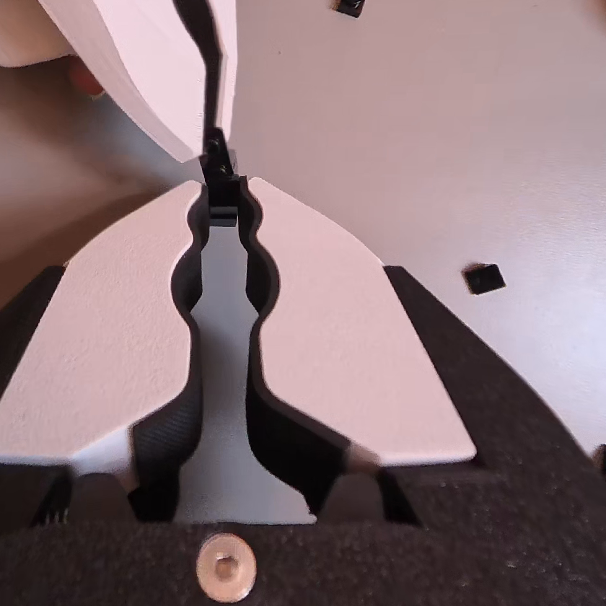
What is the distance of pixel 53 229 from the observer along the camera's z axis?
153 mm

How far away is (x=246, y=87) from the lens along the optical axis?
159 mm

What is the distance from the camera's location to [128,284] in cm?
8.8

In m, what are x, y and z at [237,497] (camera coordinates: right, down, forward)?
(-0.023, 0.059, 0.168)

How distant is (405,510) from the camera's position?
0.07 meters

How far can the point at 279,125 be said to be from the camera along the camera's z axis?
162 millimetres

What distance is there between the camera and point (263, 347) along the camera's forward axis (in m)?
0.08

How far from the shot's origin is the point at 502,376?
0.08 meters

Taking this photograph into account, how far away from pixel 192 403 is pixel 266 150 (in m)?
0.11

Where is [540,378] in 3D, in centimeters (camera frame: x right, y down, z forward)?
(7.3, 2.1, 18.0)

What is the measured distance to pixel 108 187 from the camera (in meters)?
0.15

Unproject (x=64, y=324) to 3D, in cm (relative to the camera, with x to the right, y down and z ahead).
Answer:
(-4.0, 0.4, 7.9)

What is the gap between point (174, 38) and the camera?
9.6 centimetres
